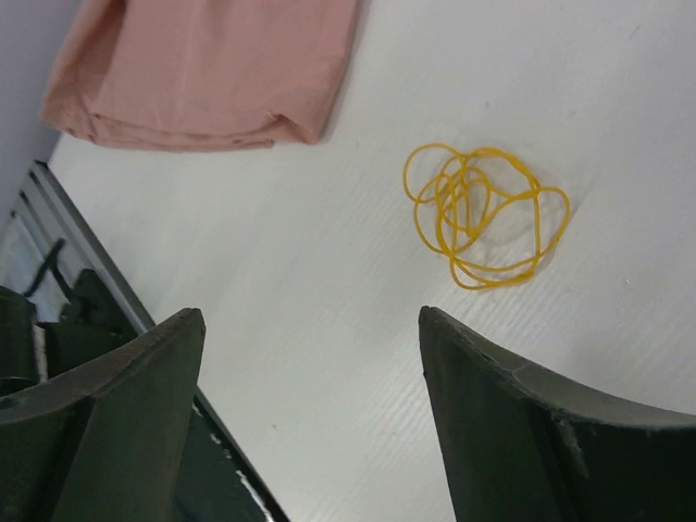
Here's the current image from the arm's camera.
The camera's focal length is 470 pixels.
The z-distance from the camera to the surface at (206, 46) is 38.3 cm.
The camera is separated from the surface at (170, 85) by 40.2 cm.
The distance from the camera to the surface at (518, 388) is 8.5 cm.
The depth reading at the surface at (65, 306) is 45.0 cm.
